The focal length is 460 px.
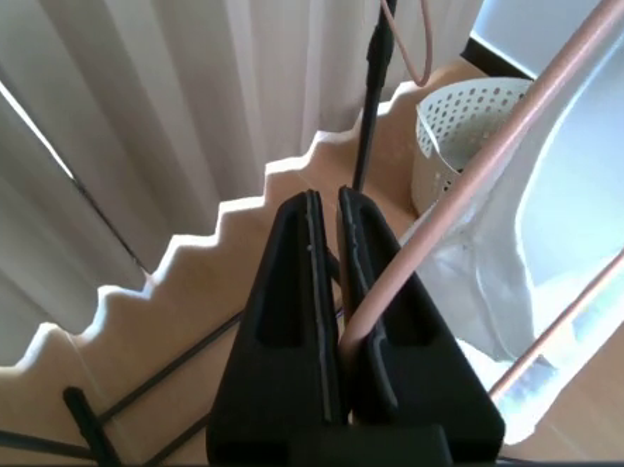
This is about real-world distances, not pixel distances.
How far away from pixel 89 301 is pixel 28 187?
481 mm

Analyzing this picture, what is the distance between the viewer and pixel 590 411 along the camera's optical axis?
1.133 meters

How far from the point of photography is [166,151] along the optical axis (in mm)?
973

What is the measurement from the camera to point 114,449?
1.102m

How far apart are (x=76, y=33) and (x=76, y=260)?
0.576 meters

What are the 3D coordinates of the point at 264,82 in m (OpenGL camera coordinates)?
(-0.111, 0.345, -1.031)

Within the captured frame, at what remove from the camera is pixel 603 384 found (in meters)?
1.165

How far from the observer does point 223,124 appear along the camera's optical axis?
1031mm

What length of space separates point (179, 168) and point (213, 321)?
1.471ft

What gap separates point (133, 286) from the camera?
1.272 m

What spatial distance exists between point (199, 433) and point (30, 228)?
0.625m

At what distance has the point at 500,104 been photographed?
130.9 cm

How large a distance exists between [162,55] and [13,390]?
3.176 ft

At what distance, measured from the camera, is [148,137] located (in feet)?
2.977

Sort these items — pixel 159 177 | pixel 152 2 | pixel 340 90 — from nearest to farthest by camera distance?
pixel 152 2
pixel 159 177
pixel 340 90

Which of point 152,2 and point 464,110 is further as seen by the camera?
point 464,110

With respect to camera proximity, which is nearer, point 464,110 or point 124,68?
point 124,68

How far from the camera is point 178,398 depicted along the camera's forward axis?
115.8cm

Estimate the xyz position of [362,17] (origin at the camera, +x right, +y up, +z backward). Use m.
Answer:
(0.122, 0.528, -1.110)

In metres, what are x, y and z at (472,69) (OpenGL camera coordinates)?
(0.572, 0.590, -1.650)

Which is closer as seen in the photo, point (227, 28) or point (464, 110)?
point (227, 28)

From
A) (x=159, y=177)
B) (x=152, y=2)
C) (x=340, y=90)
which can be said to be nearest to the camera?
(x=152, y=2)

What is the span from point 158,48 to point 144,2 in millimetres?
89
